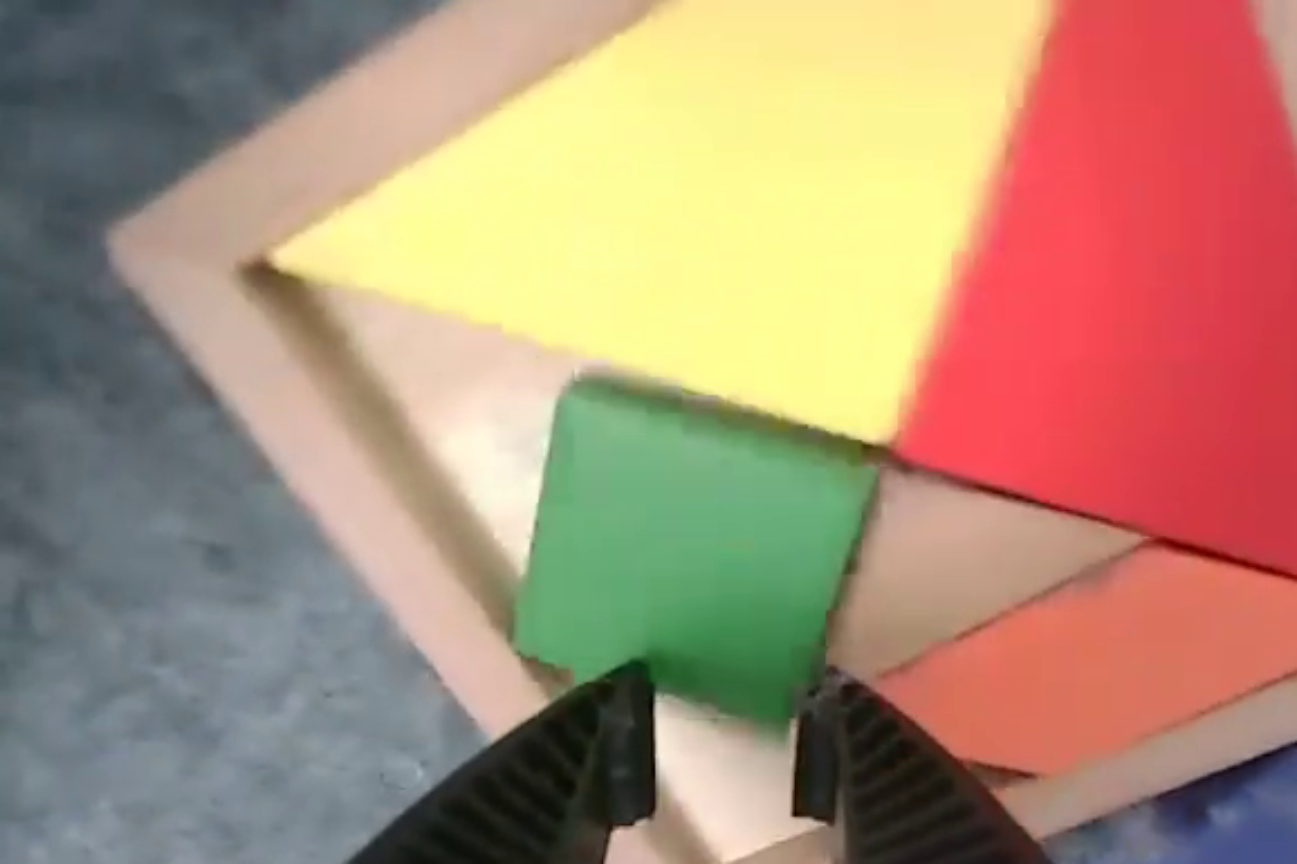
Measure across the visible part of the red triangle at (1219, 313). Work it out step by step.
True span ≈ 4.7 cm
Opposite edges: (1152, 535), (1283, 103)
Span in the image = √((1283 − 1152)² + (535 − 103)²) = 451 px
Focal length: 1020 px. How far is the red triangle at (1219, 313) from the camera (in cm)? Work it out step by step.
Depth = focal length × true span / span in the image = 1020 × 4.7 / 451 = 10.6 cm
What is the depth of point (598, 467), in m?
0.114
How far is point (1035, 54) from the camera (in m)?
0.097
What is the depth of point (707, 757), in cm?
14.2
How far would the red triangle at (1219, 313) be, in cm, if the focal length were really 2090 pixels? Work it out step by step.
Depth = focal length × true span / span in the image = 2090 × 4.7 / 451 = 21.8 cm
